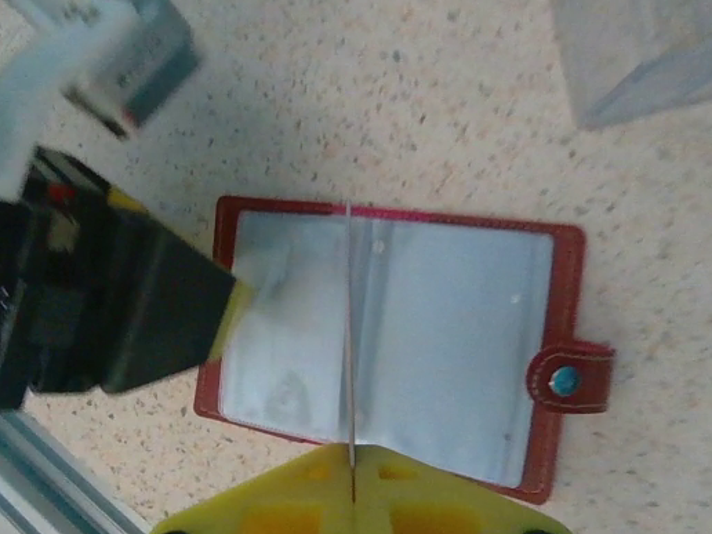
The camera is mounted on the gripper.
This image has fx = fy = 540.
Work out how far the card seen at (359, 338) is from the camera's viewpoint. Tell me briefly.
I'd say 8.7 inches.
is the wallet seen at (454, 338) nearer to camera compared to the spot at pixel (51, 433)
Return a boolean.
true
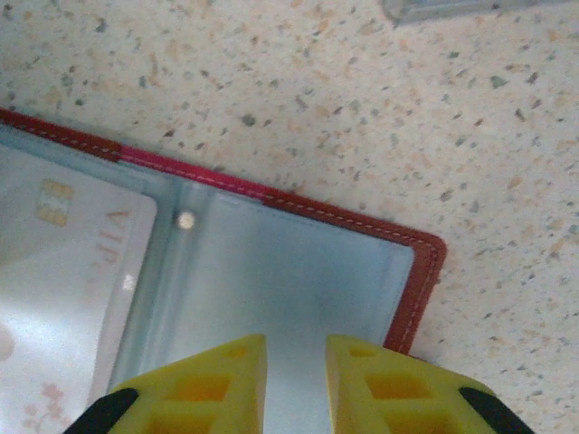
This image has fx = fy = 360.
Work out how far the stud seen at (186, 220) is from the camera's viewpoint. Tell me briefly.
I'd say 4.0 inches.
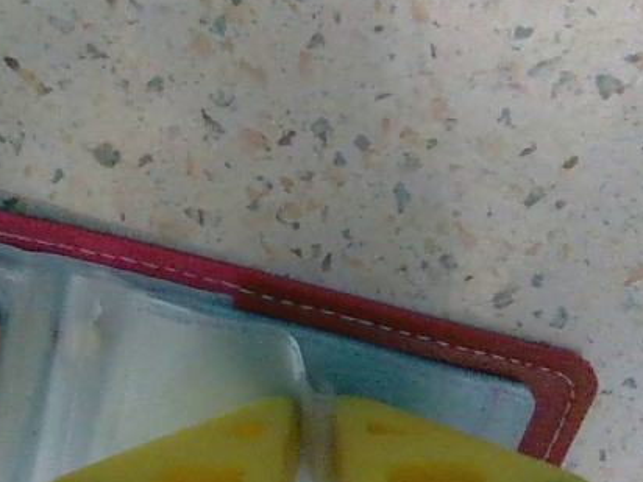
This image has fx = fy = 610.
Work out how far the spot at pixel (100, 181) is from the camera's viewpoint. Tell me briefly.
I'd say 3.4 inches.
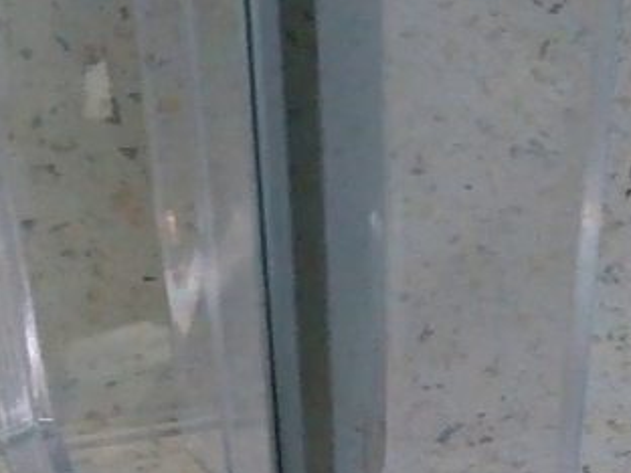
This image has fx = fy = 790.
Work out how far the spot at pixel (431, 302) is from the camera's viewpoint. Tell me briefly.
I'd say 6.4 inches.
